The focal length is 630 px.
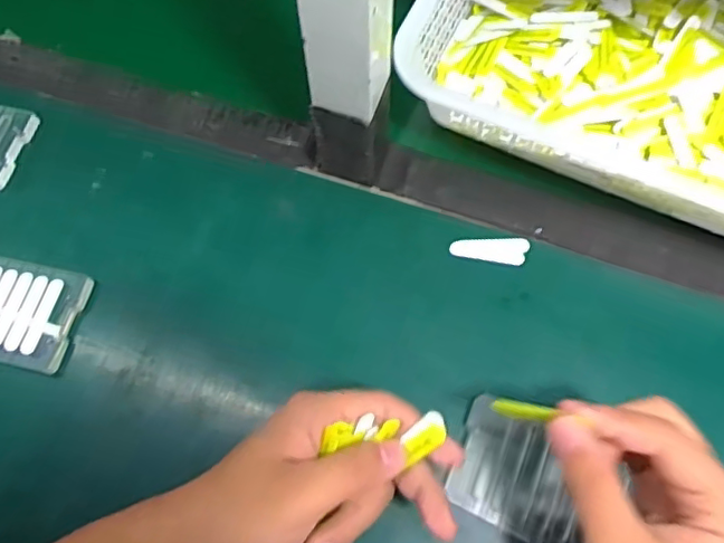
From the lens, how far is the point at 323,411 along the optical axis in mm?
335

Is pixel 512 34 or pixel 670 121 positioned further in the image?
pixel 512 34

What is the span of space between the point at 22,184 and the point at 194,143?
5.52 inches

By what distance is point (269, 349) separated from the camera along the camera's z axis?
0.436m

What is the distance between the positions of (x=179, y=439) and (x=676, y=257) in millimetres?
361

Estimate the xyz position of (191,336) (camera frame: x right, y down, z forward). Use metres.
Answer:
(-0.118, 0.043, 0.446)

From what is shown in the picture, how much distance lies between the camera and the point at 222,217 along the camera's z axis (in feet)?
1.550

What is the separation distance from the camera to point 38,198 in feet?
1.589

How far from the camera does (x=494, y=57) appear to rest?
1.582 feet

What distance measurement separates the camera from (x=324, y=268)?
452 millimetres

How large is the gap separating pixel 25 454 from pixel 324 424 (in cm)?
22.6

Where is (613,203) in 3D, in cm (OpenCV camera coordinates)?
(18.6, -5.2, 46.1)

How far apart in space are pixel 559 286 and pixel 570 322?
2.5cm

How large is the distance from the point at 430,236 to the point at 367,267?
0.052 meters

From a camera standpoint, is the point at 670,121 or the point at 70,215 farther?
the point at 70,215

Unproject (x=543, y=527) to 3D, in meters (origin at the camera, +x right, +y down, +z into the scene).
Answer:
(0.104, 0.144, 0.389)

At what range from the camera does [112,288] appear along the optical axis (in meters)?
0.462

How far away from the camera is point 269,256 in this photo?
45.8 centimetres

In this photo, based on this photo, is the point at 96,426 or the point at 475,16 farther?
the point at 475,16

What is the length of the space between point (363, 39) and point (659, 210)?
264 millimetres

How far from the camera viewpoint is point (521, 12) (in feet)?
1.602
